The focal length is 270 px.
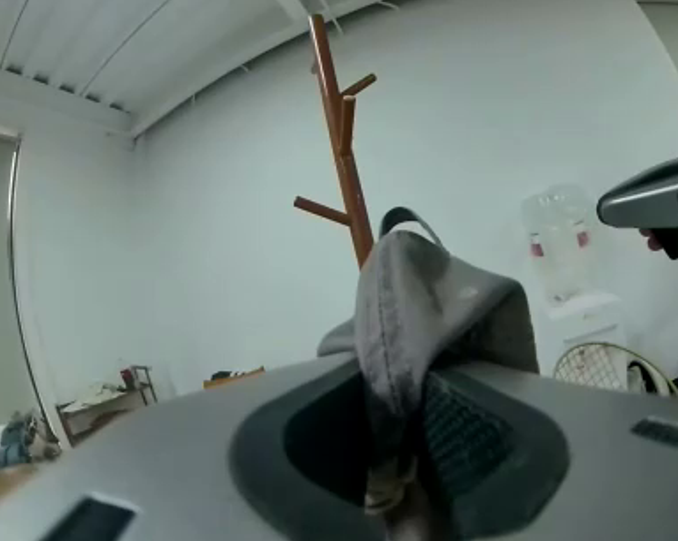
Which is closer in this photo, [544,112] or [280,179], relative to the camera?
[544,112]

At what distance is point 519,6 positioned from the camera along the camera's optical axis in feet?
2.859

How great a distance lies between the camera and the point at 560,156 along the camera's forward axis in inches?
37.27

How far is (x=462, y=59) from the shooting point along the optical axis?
1.073 meters

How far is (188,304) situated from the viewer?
1.955 m

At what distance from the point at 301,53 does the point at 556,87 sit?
161.4 cm

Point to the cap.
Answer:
(411, 299)

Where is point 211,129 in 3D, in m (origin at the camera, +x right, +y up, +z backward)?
(-0.995, 1.009, -1.782)

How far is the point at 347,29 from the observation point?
51.67 inches

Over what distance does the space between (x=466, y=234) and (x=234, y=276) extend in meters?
1.432

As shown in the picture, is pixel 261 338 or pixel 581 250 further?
pixel 261 338

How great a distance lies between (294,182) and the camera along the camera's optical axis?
1530 mm

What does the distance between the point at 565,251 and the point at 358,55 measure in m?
1.587

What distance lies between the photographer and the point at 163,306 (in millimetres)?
2085

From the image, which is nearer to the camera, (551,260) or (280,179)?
(551,260)

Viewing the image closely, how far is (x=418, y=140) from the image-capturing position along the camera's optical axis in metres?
1.225

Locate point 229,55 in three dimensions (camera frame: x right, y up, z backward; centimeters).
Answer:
(-81.3, 140.3, -143.1)

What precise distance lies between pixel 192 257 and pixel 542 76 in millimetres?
2535
